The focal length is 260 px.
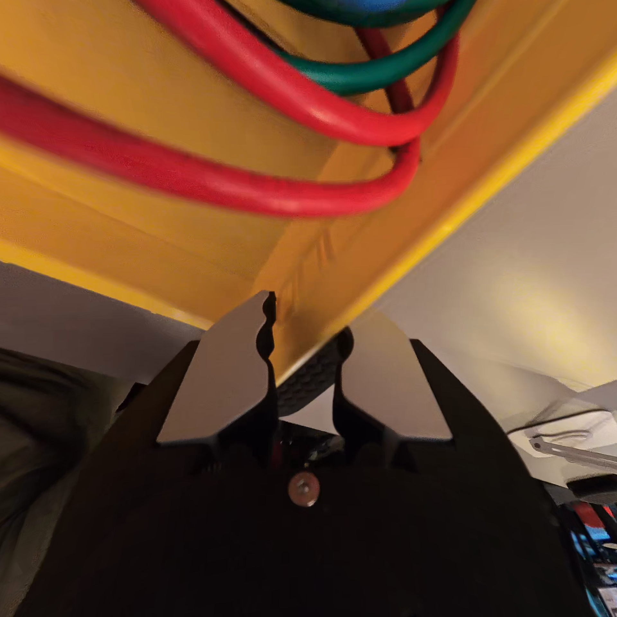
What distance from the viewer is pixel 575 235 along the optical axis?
0.182 meters

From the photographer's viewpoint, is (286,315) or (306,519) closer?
(306,519)

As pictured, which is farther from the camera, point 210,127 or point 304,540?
point 210,127

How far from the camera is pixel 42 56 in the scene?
118mm

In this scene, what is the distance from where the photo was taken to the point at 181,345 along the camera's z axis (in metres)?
0.269

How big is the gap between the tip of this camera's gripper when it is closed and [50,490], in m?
0.381

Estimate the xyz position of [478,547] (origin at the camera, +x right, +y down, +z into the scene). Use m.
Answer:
(0.028, 0.040, 0.043)

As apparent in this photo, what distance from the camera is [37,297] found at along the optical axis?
8.72 inches

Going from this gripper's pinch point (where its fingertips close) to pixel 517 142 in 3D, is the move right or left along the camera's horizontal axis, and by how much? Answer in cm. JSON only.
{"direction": "right", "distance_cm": 4.6}

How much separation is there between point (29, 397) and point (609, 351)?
667 mm

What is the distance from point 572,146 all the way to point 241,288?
0.217 m

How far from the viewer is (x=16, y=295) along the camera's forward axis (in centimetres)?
21.9

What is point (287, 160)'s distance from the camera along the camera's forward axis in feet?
0.483

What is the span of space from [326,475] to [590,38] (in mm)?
97

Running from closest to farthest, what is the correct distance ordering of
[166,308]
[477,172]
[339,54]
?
[477,172] < [339,54] < [166,308]

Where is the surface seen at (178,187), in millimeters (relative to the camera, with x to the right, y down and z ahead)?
(-20, -19, 40)

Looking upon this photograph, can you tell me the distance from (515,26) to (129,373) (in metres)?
0.386

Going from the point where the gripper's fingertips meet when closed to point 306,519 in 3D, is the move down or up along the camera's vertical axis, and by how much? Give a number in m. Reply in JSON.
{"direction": "down", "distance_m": 0.045}

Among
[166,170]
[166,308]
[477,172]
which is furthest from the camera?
[166,308]

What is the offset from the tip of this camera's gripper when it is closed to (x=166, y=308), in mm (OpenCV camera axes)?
(-88, 7, 17)

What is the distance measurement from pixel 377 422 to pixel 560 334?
304 mm

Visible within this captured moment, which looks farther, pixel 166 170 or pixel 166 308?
pixel 166 308

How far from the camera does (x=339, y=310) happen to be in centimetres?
9.5

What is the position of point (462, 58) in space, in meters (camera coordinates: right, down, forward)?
(0.045, -0.072, 0.075)

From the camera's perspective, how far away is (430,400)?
0.237 ft

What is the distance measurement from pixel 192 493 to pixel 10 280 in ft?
0.902

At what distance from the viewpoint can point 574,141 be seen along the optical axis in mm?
142
